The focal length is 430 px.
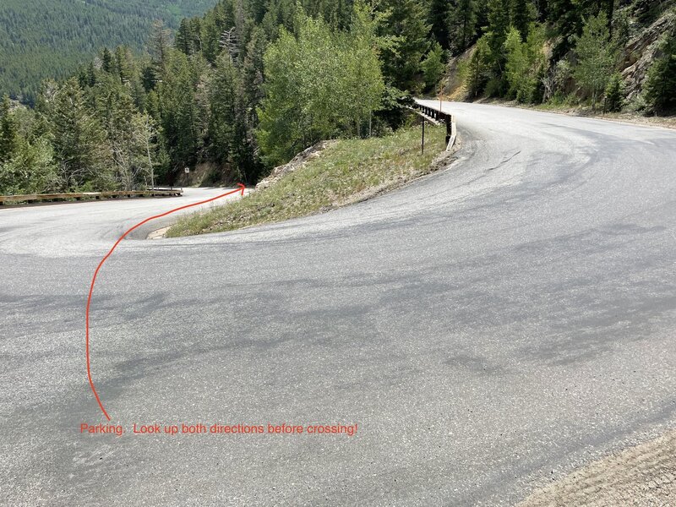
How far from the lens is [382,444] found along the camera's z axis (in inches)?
131

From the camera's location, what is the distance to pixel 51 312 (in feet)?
18.9

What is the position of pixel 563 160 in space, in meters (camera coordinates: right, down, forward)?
(6.57, -2.70, 12.61)

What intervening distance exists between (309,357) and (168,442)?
4.91ft

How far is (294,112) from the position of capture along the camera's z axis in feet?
129

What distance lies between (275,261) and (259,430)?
12.2ft

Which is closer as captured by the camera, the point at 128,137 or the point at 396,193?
the point at 396,193

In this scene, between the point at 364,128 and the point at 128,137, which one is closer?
the point at 364,128

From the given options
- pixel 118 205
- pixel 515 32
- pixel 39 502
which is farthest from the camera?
pixel 515 32

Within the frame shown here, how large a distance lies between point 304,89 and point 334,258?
30230 millimetres

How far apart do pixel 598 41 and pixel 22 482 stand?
123ft

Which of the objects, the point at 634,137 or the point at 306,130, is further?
the point at 306,130

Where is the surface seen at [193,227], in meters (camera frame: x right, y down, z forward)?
(-4.60, -0.82, 13.80)

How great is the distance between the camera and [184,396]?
3.92 m

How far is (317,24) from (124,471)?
131ft

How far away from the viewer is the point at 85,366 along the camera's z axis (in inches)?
176

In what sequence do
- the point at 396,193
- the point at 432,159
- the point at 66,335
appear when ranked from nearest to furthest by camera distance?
the point at 66,335 < the point at 396,193 < the point at 432,159

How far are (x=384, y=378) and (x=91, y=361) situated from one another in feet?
10.1

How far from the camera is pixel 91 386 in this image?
415 cm

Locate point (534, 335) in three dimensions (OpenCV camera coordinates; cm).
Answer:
(207, 87, 455)

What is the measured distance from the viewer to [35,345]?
16.1ft

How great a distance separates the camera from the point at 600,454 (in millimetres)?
3166

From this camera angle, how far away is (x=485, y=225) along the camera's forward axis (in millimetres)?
7902
